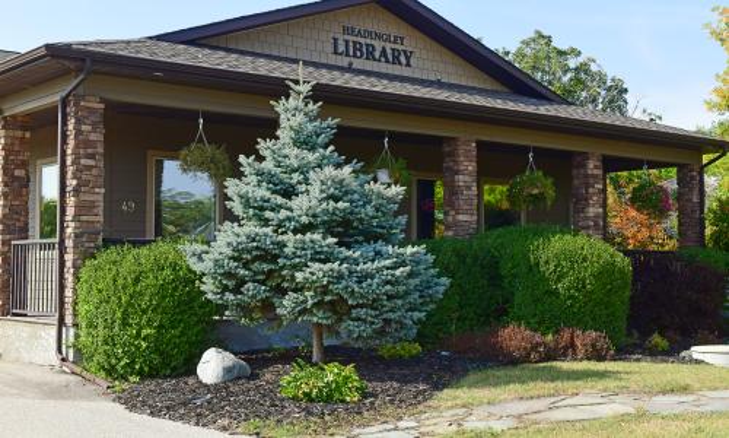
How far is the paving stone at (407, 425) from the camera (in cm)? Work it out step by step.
Opposite edges: (397, 425), (418, 424)
Actual size ≈ 18.5 cm
Size in the image = √((418 − 397)² + (425 − 424)²) = 21 px
Focal length ≈ 890 px
Distance = focal length × actual size ÷ size in the image = 890 × 18.5 ÷ 21 = 784.0 cm
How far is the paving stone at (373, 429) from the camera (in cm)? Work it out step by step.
Opposite edges: (352, 432), (394, 426)
Actual size ≈ 35.7 cm
Size in the image = √((394 − 352)² + (432 − 426)²) = 42 px
Distance = focal length × actual size ÷ size in the image = 890 × 35.7 ÷ 42 = 756.5 cm
